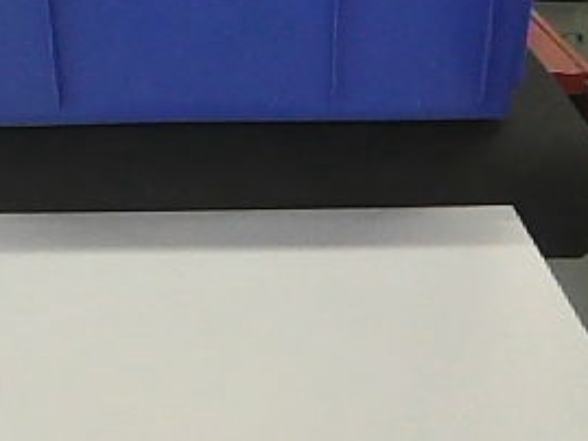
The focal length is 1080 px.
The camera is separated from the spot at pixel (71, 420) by 0.499 m.
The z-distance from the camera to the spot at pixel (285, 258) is 0.664 m.
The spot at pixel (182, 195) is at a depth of 0.733 m.
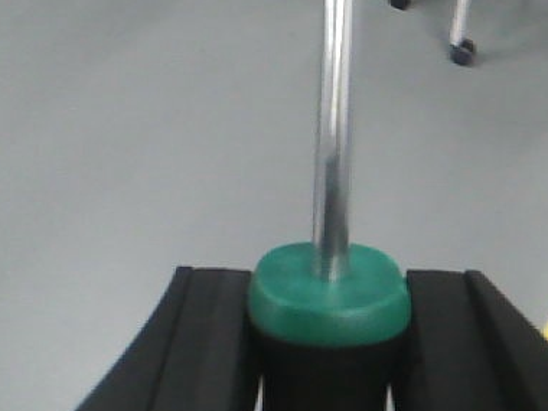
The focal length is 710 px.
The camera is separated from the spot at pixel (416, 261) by 1.339 m.
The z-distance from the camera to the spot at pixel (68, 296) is 1.417 m.
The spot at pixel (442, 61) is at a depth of 1.608 m.
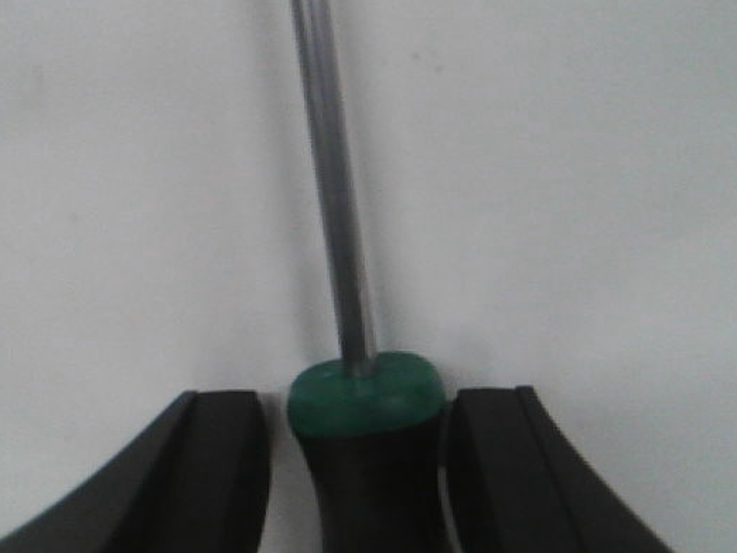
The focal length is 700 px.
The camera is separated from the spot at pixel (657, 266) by 0.130 m.
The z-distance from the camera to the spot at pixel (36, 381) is 0.129 m.
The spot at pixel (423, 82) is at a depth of 0.121 m.
